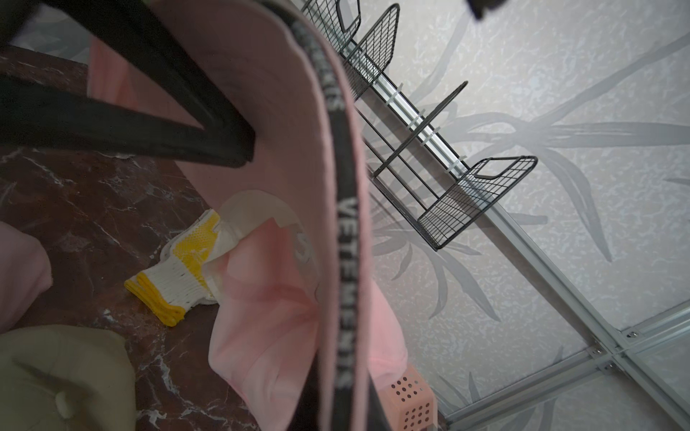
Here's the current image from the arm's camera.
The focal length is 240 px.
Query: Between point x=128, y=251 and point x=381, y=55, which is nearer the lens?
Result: Point x=128, y=251
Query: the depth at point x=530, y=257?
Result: Roughly 465 mm
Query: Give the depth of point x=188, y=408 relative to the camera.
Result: Roughly 274 mm
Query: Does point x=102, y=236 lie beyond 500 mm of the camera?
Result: No
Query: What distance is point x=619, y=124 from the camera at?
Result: Roughly 419 mm
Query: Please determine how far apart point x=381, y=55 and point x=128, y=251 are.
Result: Roughly 531 mm
